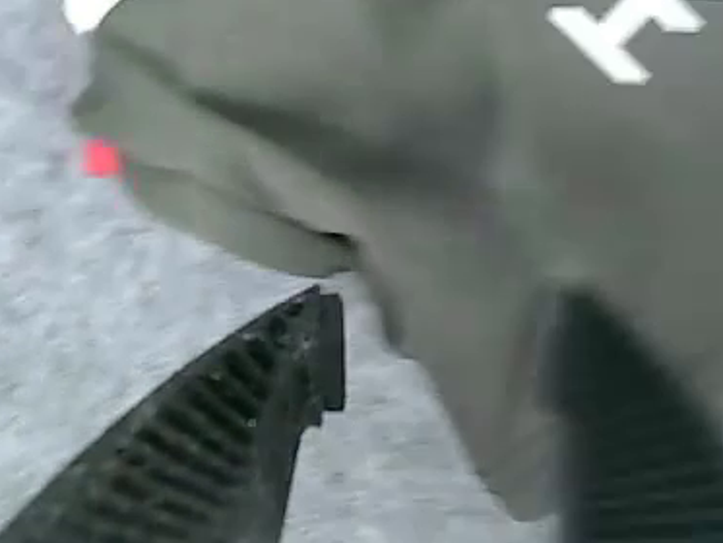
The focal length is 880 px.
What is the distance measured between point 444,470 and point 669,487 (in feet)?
0.632

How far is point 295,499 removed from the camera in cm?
27.7

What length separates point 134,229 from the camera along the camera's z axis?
0.240 m

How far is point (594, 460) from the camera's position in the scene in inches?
3.80

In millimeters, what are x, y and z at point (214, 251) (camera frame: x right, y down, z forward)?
(-40, -6, 245)

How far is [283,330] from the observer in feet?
0.412

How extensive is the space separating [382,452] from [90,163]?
0.123 meters

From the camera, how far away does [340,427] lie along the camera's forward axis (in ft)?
0.886

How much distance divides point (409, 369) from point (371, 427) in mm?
22

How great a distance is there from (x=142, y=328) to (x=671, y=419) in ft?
0.580

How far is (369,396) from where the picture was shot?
26.7 cm

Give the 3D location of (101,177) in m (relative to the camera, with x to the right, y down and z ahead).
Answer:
(-0.068, -0.025, 0.234)

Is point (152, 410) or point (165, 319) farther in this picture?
point (165, 319)

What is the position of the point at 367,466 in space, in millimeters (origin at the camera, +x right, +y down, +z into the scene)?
(2, 59, 276)

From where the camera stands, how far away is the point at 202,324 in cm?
25.2

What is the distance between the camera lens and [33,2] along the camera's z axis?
216 millimetres

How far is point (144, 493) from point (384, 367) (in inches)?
6.80

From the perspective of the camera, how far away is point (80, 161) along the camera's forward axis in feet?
0.761
